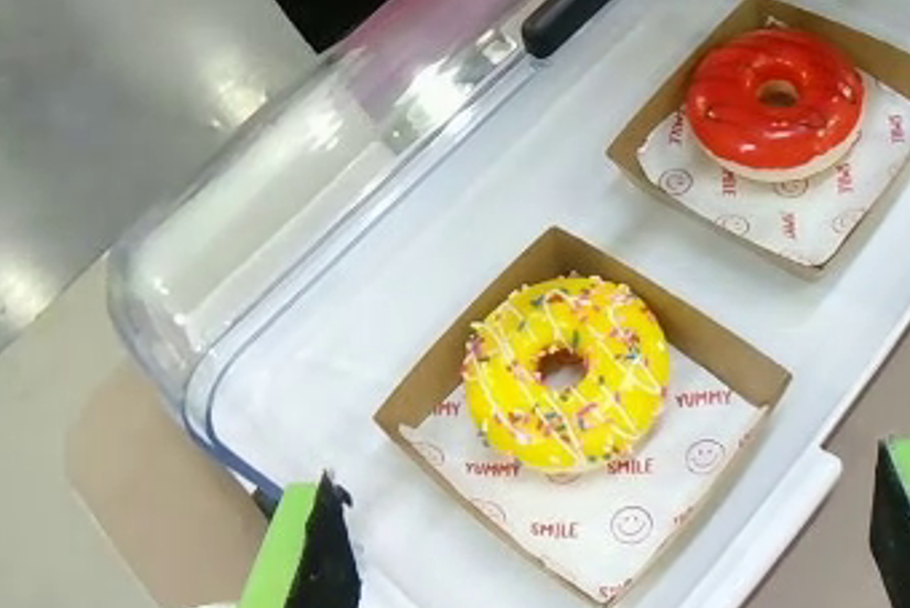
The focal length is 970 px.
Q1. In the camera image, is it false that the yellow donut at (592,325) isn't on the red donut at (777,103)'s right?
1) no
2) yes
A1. 1)

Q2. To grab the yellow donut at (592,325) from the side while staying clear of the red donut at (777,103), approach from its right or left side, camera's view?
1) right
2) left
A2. 2)

